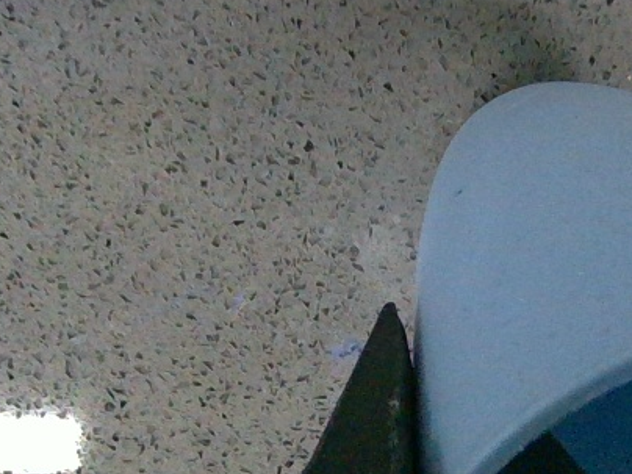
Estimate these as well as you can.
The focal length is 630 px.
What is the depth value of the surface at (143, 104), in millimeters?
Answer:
162mm
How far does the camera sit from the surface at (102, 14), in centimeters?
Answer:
15.8cm
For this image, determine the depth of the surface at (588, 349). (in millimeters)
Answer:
58mm
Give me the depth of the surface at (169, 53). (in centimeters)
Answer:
16.0cm
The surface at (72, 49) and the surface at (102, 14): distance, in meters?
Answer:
0.012m
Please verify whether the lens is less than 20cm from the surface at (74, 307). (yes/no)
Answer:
Yes
